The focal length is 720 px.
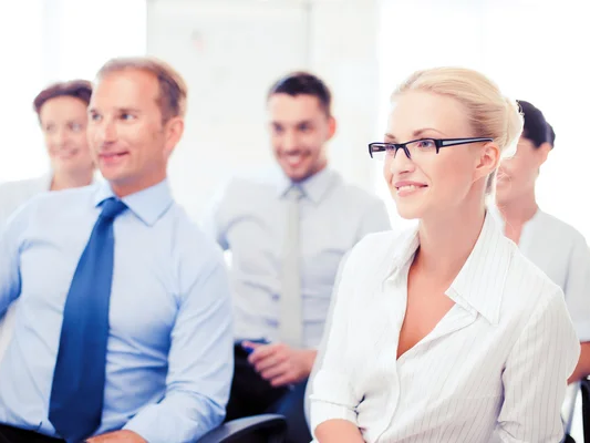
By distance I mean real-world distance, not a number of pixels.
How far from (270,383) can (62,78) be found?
1357 millimetres

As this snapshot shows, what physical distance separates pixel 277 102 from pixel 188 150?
0.57 m

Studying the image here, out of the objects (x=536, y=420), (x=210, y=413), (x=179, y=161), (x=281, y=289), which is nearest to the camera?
(x=536, y=420)

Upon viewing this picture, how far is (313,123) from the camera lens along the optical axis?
8.72 ft

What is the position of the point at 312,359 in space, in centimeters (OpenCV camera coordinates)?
(6, 46, 238)

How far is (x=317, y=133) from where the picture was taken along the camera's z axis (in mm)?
2659

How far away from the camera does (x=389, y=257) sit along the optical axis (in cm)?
154

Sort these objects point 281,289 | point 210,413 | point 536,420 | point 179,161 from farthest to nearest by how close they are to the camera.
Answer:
point 179,161 > point 281,289 > point 210,413 > point 536,420

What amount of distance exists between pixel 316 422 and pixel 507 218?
2.39 ft

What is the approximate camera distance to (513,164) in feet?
5.98

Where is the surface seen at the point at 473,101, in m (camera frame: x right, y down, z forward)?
(0.34, -0.23, 1.37)

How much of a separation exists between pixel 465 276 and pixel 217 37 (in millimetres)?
2007

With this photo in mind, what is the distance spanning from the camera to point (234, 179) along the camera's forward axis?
8.96 feet

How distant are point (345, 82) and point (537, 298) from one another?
2007 mm

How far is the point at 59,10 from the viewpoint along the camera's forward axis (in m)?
2.78

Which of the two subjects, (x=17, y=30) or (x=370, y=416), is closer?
(x=370, y=416)

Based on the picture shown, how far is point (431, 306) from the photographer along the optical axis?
1.47m

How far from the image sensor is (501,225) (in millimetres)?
1818

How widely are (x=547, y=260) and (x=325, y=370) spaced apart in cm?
69

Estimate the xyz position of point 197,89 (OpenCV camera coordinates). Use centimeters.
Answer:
(-42, -57, 310)

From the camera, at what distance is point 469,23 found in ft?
8.18

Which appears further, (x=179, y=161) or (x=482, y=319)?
(x=179, y=161)

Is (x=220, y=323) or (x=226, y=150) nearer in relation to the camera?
(x=220, y=323)
